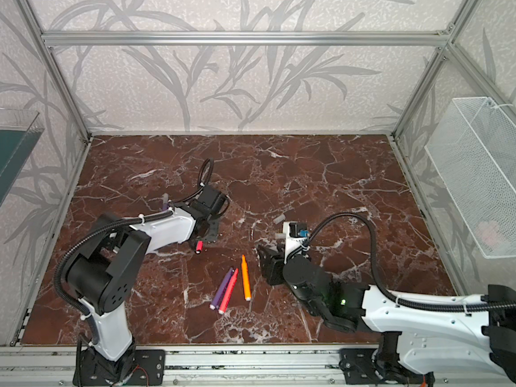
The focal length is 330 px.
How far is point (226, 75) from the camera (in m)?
1.094
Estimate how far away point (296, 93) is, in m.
1.156
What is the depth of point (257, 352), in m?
0.788
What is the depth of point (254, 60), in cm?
105.7
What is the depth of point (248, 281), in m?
0.878
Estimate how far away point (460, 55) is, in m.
0.922
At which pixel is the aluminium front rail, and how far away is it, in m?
(186, 368), 0.765 m
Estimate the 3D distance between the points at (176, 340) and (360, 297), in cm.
45.8
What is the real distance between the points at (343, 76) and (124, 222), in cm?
88.0
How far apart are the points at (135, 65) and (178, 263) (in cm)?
62.9
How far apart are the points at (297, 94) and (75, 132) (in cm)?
82.7
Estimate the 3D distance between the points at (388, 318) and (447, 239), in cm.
62.5
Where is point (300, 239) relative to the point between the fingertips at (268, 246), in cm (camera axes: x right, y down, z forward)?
5.4, -4.4, -11.3
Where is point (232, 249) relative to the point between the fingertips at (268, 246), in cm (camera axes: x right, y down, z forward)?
-8.5, 4.2, 13.3
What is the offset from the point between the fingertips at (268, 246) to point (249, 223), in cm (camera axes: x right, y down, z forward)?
-3.3, -2.2, 18.6
